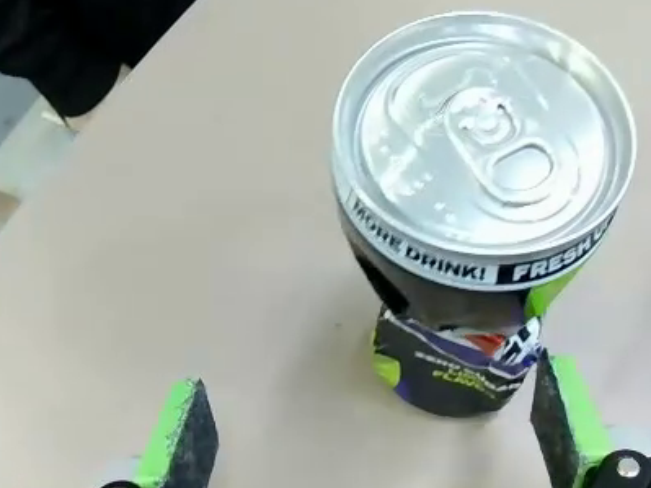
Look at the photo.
In this photo, of pixel 526,102 and pixel 351,426, the more distant one is pixel 351,426.
In this photo, of pixel 607,469 and pixel 123,368, the more distant one is pixel 123,368.
In this photo, of pixel 447,84 and pixel 142,268, the more distant one is pixel 142,268.
Along the camera's viewing axis, pixel 348,7 is 11.4 inches out.
distance from pixel 607,469 to pixel 142,268 is roughly 7.8 inches
